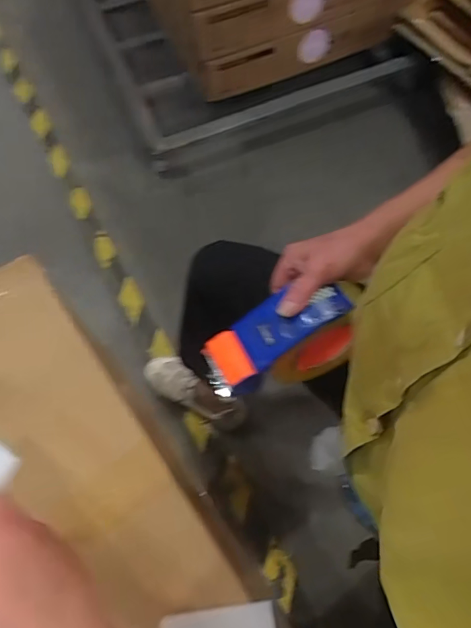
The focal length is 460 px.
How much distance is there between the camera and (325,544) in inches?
32.79

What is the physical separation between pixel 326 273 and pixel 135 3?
54.57 inches

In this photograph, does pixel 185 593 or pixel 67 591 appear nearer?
pixel 67 591

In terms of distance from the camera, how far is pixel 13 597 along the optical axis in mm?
222

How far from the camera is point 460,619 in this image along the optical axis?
211mm

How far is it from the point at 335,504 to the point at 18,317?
26.46 inches

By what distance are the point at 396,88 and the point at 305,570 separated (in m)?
1.181

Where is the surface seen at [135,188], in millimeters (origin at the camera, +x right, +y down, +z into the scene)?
(-258, -324, 1191)

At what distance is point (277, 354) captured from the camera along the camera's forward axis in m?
0.438

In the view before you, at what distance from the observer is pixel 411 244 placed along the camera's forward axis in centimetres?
31.1

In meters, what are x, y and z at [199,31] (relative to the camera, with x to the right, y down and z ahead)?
(-0.079, -0.625, 1.020)

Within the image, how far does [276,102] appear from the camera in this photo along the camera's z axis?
1.160m

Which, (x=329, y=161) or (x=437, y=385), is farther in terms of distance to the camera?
(x=329, y=161)

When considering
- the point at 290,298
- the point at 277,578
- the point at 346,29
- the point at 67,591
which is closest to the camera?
the point at 67,591

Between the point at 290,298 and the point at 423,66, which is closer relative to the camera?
the point at 290,298

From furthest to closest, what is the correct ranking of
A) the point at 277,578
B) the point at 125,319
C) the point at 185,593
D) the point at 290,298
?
the point at 125,319 > the point at 277,578 > the point at 290,298 > the point at 185,593

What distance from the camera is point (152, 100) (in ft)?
4.135

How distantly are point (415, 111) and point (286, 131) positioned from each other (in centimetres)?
34.2

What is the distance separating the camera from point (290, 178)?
1.222 m

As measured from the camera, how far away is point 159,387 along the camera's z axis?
37.18 inches

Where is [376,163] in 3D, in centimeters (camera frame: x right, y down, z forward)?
(37.0, -39.5, 120.8)

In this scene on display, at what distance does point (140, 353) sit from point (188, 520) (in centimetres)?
67.3

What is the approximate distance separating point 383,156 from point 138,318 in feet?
2.473
